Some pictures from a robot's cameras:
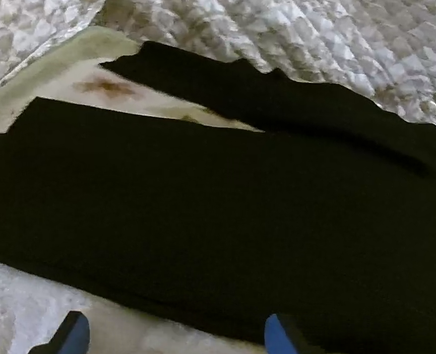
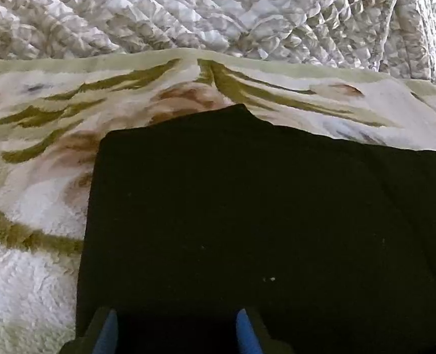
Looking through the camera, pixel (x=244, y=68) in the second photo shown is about 43.6 cm away.
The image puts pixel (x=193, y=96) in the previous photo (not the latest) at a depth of 30.9 cm.
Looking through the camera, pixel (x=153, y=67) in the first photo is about 35.3 cm away.
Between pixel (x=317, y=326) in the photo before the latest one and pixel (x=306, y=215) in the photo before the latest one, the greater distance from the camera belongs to pixel (x=306, y=215) in the photo before the latest one.
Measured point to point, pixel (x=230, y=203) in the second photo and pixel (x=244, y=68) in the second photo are 32.0 cm apart.
